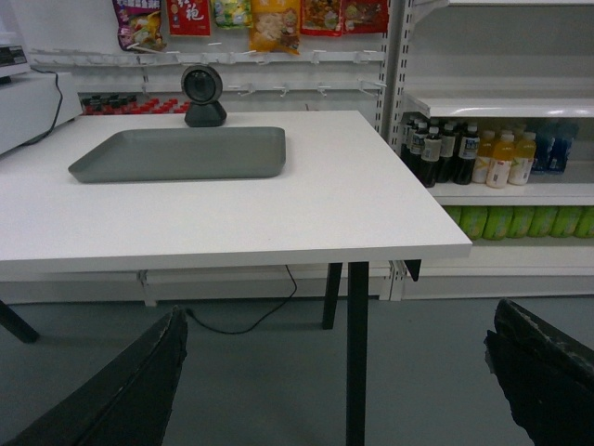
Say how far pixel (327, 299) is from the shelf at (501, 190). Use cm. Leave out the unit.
72.9
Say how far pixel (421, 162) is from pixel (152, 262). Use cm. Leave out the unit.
111.3
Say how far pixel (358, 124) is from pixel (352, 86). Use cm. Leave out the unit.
59.5
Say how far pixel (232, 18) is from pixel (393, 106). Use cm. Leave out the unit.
67.4
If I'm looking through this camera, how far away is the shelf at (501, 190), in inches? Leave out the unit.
51.3
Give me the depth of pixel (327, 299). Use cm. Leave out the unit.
119.3
